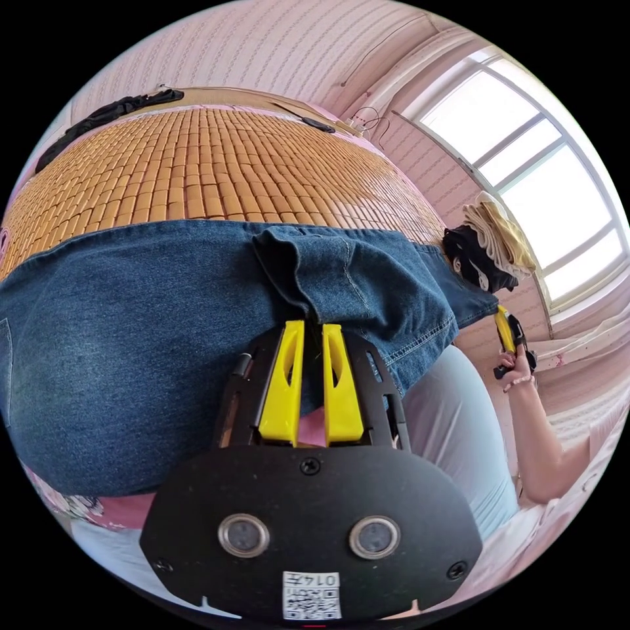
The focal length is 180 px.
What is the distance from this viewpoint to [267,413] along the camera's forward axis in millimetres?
67

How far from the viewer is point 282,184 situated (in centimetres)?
26.5

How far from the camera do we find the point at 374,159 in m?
0.671

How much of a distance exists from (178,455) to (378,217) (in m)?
0.502

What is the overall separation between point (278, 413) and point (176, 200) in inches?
11.11

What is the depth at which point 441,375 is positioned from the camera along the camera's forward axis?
0.917 feet

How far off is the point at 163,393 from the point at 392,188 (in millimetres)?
814

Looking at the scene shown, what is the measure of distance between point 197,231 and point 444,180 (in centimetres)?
177.8

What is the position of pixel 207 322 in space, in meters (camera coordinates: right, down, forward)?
(-0.089, 0.001, 0.133)

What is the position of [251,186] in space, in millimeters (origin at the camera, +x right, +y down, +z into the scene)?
(-106, -212, 236)

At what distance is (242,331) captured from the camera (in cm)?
14.4

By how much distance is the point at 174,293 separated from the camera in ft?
0.414

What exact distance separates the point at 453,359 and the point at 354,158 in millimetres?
726

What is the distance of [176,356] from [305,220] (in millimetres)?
240

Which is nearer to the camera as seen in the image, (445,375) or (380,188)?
(445,375)

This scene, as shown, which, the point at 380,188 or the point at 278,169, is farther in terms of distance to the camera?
the point at 380,188

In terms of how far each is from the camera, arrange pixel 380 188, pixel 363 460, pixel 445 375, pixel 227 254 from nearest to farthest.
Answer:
pixel 363 460 → pixel 227 254 → pixel 445 375 → pixel 380 188

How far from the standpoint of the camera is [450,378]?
0.266 meters

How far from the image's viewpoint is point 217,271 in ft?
0.503

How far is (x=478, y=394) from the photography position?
23.1 centimetres

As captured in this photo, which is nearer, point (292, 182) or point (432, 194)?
point (292, 182)

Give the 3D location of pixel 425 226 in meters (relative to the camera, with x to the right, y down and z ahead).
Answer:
(0.389, -0.341, 0.553)

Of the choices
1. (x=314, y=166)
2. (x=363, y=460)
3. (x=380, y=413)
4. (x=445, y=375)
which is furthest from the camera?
(x=314, y=166)
